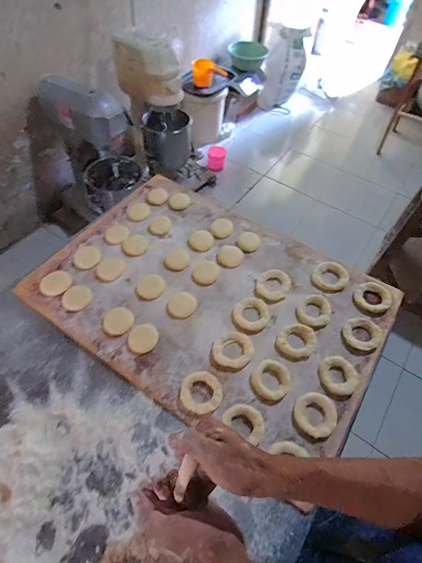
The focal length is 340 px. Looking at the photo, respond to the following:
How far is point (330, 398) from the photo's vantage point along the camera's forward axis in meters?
0.526

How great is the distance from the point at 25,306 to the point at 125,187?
1287mm

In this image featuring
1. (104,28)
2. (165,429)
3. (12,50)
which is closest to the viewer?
(165,429)

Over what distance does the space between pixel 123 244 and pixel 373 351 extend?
1.647 ft

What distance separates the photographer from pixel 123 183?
5.808ft

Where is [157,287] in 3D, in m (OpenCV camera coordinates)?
(-0.100, 0.011, 0.632)

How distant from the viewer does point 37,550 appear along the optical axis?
1.363ft

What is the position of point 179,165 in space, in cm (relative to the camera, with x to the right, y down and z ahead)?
(-19.2, -70.1, 204.4)

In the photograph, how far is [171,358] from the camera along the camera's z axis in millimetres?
558

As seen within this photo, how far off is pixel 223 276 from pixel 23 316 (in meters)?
0.367

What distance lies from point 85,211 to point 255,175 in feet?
3.593

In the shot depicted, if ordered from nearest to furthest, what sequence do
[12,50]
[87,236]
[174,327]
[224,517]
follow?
[224,517] → [174,327] → [87,236] → [12,50]

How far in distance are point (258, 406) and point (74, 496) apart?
0.919 feet

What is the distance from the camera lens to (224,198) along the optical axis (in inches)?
87.18

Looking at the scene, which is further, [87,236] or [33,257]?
[33,257]

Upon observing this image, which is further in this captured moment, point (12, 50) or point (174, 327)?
point (12, 50)

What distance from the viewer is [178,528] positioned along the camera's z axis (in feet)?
1.090

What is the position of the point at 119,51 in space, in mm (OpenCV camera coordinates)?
(-463, -1165, 1720)

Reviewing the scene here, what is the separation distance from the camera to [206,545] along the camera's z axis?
328 mm

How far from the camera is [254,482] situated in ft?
1.096

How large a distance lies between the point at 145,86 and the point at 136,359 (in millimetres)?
1667

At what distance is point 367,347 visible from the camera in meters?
0.567

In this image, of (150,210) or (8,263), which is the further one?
(8,263)
